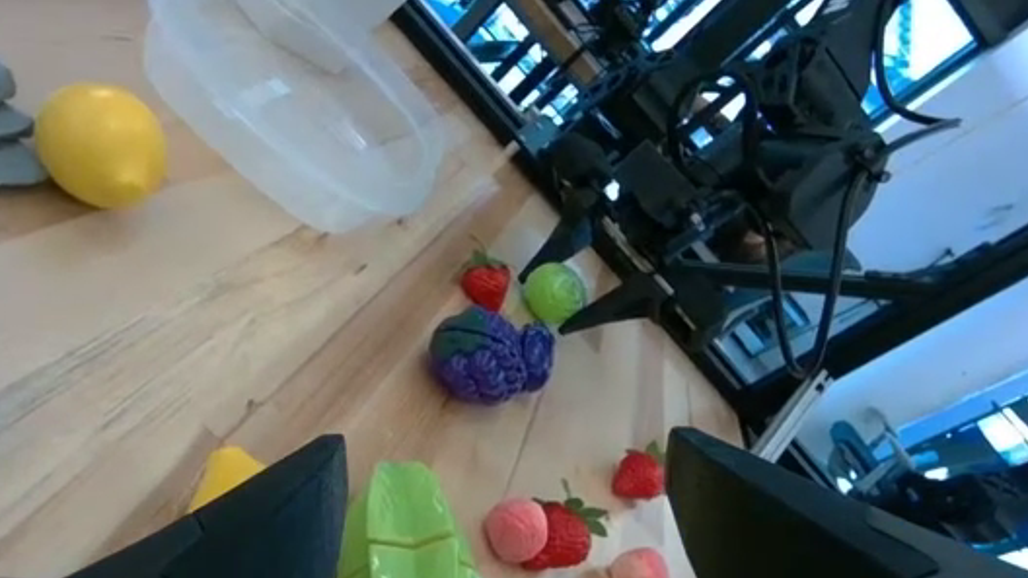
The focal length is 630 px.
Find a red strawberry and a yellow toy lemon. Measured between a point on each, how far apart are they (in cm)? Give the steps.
Red strawberry: pixel (577, 524), depth ≈ 31.3 cm
Yellow toy lemon: pixel (100, 141), depth ≈ 22.2 cm
Gap in the image plane ≈ 24.7 cm
Depth gap = 31.3 - 22.2 = 9.1 cm
Total distance = sqrt(gap in the image plane^2 + depth gap^2) = sqrt(24.7^2 + 9.1^2) = 26.3 cm
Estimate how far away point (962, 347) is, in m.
4.430
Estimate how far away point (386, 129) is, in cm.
45.3
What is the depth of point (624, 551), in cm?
38.4
